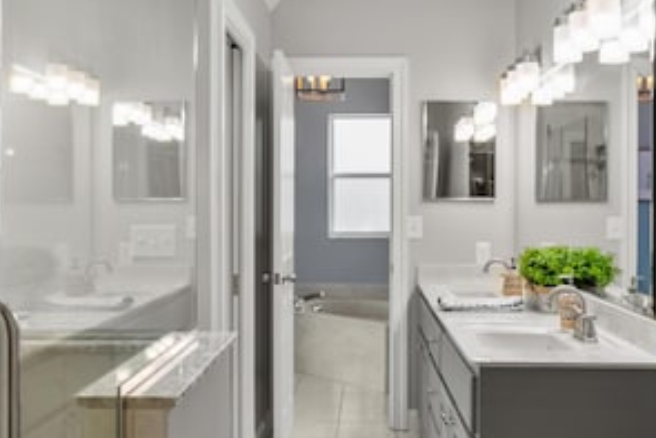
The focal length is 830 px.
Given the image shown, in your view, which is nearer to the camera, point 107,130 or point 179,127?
point 107,130

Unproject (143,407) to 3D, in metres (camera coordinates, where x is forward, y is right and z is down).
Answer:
(1.48, -0.32, 0.33)

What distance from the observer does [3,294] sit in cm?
121

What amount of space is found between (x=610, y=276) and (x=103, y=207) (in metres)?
2.05

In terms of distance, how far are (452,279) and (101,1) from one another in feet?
11.2

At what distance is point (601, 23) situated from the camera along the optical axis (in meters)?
2.77

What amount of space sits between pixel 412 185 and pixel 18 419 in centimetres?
374

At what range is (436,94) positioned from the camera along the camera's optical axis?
4729 mm

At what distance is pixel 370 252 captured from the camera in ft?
23.8

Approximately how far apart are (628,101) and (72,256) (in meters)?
1.94

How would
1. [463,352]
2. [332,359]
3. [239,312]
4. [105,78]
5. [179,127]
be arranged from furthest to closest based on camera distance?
[332,359] → [239,312] → [463,352] → [179,127] → [105,78]

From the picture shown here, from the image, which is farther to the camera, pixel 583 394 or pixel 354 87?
pixel 354 87

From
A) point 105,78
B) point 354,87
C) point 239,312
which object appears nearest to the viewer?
point 105,78

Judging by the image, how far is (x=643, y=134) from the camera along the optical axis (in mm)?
2542

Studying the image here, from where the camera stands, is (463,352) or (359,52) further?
(359,52)

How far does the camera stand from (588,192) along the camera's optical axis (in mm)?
3237

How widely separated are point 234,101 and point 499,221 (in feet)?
5.45

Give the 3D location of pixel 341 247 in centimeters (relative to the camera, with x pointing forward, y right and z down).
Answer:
(727, 12, 25)

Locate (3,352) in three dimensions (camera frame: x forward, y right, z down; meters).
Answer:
(1.08, -0.41, 0.17)

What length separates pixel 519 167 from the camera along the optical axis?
15.0 ft

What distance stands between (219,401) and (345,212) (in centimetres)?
534

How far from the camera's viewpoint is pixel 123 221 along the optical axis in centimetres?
168

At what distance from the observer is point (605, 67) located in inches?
114
